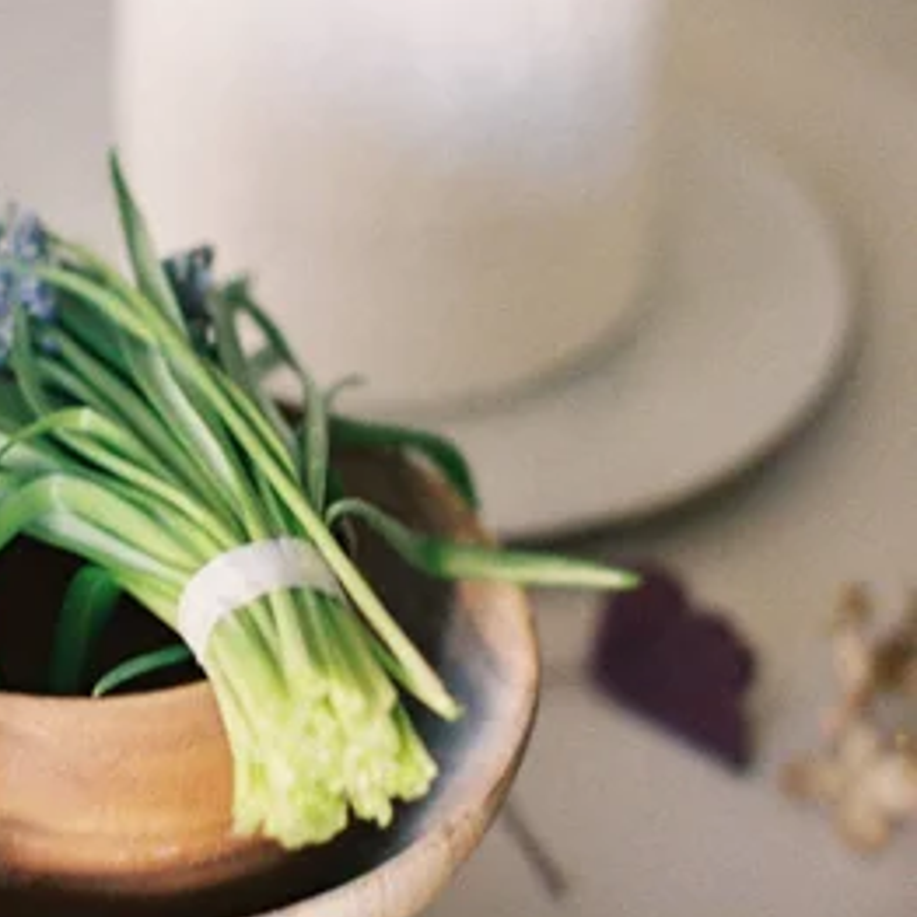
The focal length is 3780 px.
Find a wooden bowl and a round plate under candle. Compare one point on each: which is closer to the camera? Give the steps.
Wooden bowl: pixel (29, 750), depth: about 73.4 cm
Round plate under candle: pixel (680, 355), depth: about 99.1 cm
Compare the depths: 73.4 < 99.1
Closer to the camera: wooden bowl
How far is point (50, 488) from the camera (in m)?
0.75
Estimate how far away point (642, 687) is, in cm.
92.9
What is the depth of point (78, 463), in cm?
76.8
